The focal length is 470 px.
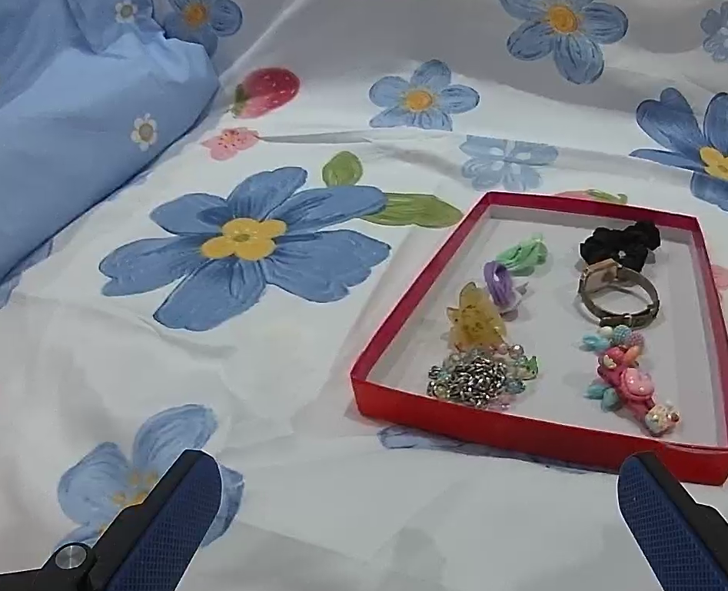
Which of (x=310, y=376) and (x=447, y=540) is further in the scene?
(x=310, y=376)

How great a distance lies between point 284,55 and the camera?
653mm

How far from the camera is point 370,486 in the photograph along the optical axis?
183 millimetres

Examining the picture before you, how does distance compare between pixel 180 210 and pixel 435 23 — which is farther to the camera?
pixel 435 23

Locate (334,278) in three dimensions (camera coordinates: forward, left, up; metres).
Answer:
(0.378, 0.024, 0.014)

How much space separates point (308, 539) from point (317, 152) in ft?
1.620

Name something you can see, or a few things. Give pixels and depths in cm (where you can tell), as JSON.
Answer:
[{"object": "red tray", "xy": [543, 437], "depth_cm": 20.9}, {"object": "watch", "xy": [619, 293], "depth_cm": 32.8}, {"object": "black scrunchie", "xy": [621, 239], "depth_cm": 35.5}, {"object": "purple clip", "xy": [502, 281], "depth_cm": 34.4}, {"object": "pink charm bracelet", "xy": [627, 387]}, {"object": "flowered bedsheet", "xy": [366, 529], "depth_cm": 16.4}]

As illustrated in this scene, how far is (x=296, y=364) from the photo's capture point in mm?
299

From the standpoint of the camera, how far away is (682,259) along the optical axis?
1.151ft

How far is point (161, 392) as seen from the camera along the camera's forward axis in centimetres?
26.9

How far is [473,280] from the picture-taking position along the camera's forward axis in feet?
1.193

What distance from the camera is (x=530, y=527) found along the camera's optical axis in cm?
15.9

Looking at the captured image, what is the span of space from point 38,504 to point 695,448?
13.72 inches

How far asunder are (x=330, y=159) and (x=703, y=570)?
55.7cm

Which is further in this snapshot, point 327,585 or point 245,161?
point 245,161

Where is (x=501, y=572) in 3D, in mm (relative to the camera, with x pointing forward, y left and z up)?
(144, -47, -100)

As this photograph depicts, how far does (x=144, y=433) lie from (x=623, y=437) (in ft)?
0.778

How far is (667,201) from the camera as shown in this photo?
429mm
